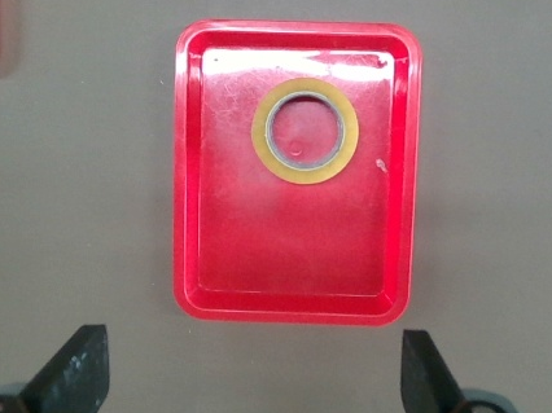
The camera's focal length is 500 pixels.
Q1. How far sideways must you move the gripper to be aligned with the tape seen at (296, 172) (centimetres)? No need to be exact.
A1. Close to 2cm right.

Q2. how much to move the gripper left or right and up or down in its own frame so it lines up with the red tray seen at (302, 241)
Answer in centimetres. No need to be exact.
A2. Go 3cm right and 9cm down.

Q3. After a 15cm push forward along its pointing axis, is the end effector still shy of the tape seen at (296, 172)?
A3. yes

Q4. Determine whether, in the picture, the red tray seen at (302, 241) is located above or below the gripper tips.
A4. The red tray seen at (302, 241) appears above the gripper tips in the picture.

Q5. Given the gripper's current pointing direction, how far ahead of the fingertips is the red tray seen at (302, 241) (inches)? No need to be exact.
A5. 16in or so.

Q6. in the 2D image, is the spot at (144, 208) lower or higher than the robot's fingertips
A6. The spot at (144, 208) is higher in the 2D image.

